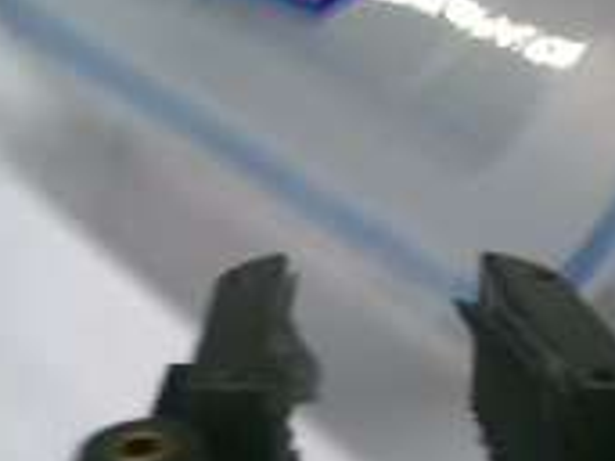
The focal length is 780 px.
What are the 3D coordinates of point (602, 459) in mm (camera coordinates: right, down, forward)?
(29, 22, 74)

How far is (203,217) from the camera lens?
25.0cm

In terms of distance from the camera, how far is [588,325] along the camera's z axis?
0.09 m

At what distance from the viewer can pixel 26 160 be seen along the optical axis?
10.99 inches

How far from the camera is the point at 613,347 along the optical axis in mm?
80

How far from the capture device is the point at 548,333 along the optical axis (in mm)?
84

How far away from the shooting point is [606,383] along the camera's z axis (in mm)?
74

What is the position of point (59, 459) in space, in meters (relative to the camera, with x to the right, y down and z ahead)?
(-0.066, 0.061, 0.205)

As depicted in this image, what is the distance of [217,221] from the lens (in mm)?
248

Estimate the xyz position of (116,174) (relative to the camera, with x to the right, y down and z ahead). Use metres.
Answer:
(-0.064, -0.019, 0.268)

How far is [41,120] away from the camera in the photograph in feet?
0.95

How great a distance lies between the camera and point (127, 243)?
0.815ft
